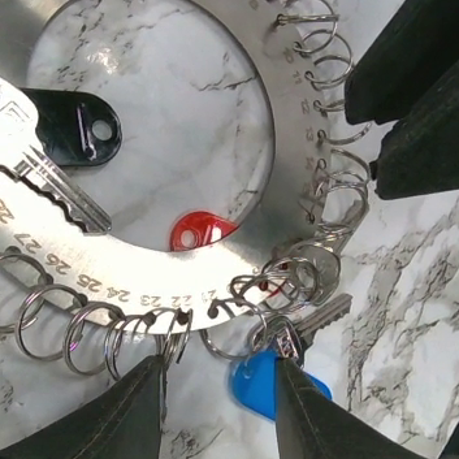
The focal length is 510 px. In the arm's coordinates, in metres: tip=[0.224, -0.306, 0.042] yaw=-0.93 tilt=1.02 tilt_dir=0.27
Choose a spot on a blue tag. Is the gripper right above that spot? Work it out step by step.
Blue tag: at (252, 380)
Spot straight below the gripper: (178, 363)
Offset right in the image: about 0.027 m
Offset up in the image: about -0.007 m
Image right, in the arm's axes = (cos(yaw), sin(yaw)) = (cos(-0.93), sin(-0.93)) = (0.598, -0.802)
Image up, in the arm's axes = (-sin(yaw), cos(yaw)) = (0.802, 0.598)
Move = offset right * image right + offset up * image up = 0.027 * (0.598, -0.802) + (-0.007) * (0.802, 0.598) = (0.011, -0.026) m
Target = tip + move = (0.224, -0.306) + (0.011, -0.026) = (0.235, -0.332) m
Distance to move = sqrt(0.011^2 + (-0.026)^2) = 0.028 m
Lined up (within 0.02 m)? 0.028 >= 0.02, so no
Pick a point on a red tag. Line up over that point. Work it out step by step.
Red tag: at (200, 228)
Spot straight below the gripper: (178, 363)
Offset right in the image: about 0.007 m
Offset up in the image: about 0.047 m
Image right, in the arm's axes = (cos(yaw), sin(yaw)) = (cos(-0.93), sin(-0.93)) = (0.598, -0.802)
Image up, in the arm's axes = (-sin(yaw), cos(yaw)) = (0.802, 0.598)
Move = offset right * image right + offset up * image up = 0.007 * (0.598, -0.802) + 0.047 * (0.802, 0.598) = (0.042, 0.022) m
Target = tip + move = (0.224, -0.306) + (0.042, 0.022) = (0.266, -0.284) m
Distance to move = sqrt(0.042^2 + 0.022^2) = 0.047 m
Lined up to begin with (within 0.02 m)? 0.047 >= 0.02, so no
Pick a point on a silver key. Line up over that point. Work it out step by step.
Silver key: at (9, 146)
Spot straight below the gripper: (178, 363)
Offset right in the image: about -0.054 m
Offset up in the image: about 0.064 m
Image right, in the arm's axes = (cos(yaw), sin(yaw)) = (cos(-0.93), sin(-0.93)) = (0.598, -0.802)
Image up, in the arm's axes = (-sin(yaw), cos(yaw)) = (0.802, 0.598)
Move = offset right * image right + offset up * image up = -0.054 * (0.598, -0.802) + 0.064 * (0.802, 0.598) = (0.019, 0.082) m
Target = tip + move = (0.224, -0.306) + (0.019, 0.082) = (0.243, -0.224) m
Distance to move = sqrt(0.019^2 + 0.082^2) = 0.084 m
Lined up to begin with (within 0.02 m)? 0.084 >= 0.02, so no
